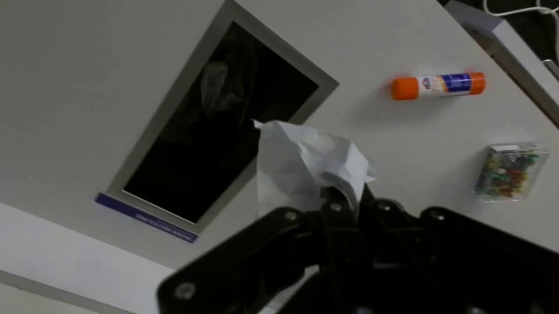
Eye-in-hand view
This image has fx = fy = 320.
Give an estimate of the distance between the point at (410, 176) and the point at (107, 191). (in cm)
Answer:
45.8 centimetres.
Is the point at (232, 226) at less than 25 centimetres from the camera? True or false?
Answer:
False.
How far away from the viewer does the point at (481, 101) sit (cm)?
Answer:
40.4 centimetres.
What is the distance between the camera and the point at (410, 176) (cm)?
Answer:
47.3 centimetres.
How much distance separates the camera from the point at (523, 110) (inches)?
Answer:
16.2 inches.
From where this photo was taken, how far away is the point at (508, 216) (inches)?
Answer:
20.7 inches.
